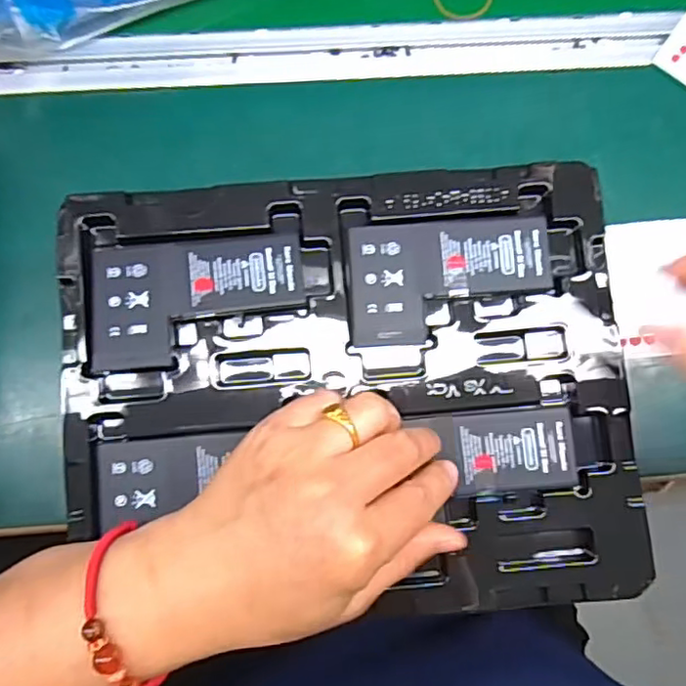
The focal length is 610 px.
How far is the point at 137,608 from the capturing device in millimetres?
232

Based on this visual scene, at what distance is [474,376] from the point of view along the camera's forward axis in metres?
0.30

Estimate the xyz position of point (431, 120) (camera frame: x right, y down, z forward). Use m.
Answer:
(0.063, -0.159, 0.437)

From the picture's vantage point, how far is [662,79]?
449 millimetres

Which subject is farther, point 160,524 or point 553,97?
point 553,97

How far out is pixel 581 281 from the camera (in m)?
0.31

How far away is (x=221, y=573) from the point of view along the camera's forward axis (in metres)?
0.23

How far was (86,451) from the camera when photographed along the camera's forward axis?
29.3cm

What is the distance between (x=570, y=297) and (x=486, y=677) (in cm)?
18.4

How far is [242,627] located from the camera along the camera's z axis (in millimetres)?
234

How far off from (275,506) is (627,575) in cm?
18.1

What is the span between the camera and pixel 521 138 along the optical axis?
1.415ft

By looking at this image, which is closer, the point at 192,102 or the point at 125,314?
the point at 125,314

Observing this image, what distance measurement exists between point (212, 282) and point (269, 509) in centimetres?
12.6

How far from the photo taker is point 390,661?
0.30 m

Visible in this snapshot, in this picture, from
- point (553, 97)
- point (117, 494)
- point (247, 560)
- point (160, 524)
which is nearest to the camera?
point (247, 560)

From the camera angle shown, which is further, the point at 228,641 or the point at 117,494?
the point at 117,494

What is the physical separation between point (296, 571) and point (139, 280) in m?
0.16

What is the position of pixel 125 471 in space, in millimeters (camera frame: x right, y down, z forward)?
(-105, 62, 296)

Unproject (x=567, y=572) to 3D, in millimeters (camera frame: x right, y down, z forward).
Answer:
(108, 111, 295)

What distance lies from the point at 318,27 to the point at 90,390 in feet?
1.05

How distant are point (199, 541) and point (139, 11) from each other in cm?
37.6

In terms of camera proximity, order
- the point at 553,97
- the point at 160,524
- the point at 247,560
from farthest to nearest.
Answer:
the point at 553,97 > the point at 160,524 > the point at 247,560
